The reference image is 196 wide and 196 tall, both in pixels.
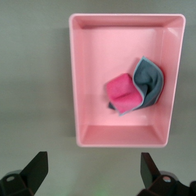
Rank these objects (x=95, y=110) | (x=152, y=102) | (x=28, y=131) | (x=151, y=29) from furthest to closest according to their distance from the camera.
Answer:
(x=28, y=131)
(x=95, y=110)
(x=152, y=102)
(x=151, y=29)

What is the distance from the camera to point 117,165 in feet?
1.838

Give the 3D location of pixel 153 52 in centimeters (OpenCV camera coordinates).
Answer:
(15.5, -12.8, 43.5)

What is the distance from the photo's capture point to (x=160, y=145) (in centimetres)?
42.0

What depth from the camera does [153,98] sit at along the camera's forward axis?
0.446 metres

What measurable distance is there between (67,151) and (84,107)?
190 millimetres

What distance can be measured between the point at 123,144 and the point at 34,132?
303 mm

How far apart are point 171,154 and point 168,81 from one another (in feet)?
0.926

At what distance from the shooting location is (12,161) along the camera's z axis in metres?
0.580

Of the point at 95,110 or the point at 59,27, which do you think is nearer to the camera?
the point at 59,27

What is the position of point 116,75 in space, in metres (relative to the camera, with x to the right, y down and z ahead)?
(0.054, -0.066, 0.461)

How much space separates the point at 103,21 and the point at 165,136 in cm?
33.4

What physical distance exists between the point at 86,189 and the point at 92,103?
35.7 cm

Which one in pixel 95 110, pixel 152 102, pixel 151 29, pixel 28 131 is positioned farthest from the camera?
pixel 28 131

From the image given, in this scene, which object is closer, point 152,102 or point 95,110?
point 152,102

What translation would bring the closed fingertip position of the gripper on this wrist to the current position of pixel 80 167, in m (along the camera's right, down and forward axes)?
(-0.059, 0.190, 0.408)

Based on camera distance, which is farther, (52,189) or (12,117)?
(52,189)

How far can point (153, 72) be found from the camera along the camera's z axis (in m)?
0.427

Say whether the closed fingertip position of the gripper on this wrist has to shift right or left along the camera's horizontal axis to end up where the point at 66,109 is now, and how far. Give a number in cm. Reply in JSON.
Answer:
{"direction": "left", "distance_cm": 9.7}

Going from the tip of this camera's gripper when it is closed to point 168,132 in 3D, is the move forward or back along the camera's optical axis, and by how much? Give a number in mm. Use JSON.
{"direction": "forward", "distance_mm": 244}

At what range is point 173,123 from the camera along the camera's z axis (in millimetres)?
495

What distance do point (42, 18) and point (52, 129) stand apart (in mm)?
331

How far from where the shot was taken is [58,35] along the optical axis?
435 mm

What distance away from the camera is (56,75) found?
1.544 feet

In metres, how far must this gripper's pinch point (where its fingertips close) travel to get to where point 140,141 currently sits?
0.303

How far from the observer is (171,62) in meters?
0.383

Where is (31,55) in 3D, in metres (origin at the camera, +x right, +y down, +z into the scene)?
(-0.189, -0.120, 0.457)
